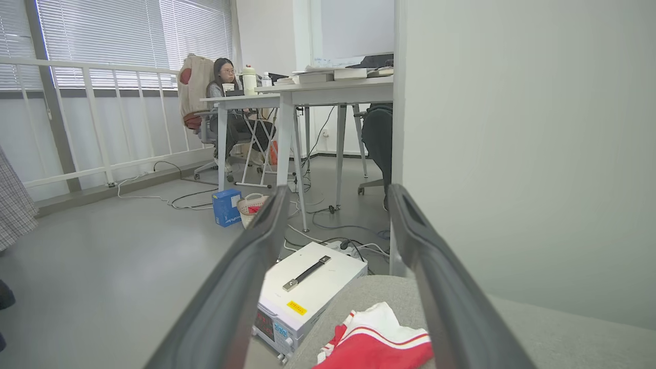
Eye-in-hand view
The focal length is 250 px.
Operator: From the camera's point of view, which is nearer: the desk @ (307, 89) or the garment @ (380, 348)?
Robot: garment
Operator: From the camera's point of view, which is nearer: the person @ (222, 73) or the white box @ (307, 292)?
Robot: white box
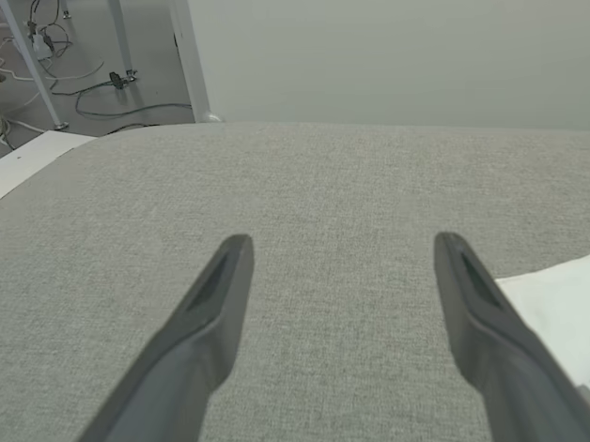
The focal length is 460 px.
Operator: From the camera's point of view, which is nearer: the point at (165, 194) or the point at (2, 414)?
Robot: point at (2, 414)
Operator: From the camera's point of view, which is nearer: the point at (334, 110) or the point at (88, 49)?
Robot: point at (334, 110)
